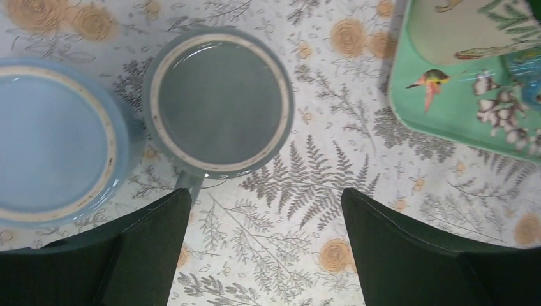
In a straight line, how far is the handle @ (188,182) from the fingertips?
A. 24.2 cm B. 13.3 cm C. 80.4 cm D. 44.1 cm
B
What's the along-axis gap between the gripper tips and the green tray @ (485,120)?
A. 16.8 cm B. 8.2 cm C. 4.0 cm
A
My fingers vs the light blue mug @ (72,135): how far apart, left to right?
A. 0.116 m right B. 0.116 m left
B
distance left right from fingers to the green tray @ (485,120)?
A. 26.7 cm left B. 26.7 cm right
B
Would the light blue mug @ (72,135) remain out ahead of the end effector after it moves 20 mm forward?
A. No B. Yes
B
